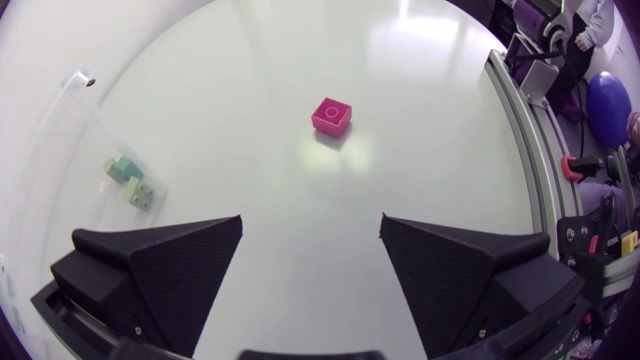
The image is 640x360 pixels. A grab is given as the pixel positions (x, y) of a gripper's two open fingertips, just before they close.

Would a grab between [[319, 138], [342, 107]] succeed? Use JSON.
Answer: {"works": true}

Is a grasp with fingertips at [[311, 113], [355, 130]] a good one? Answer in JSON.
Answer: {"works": true}

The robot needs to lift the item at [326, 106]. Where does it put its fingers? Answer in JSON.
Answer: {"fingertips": [[296, 139], [352, 99]]}

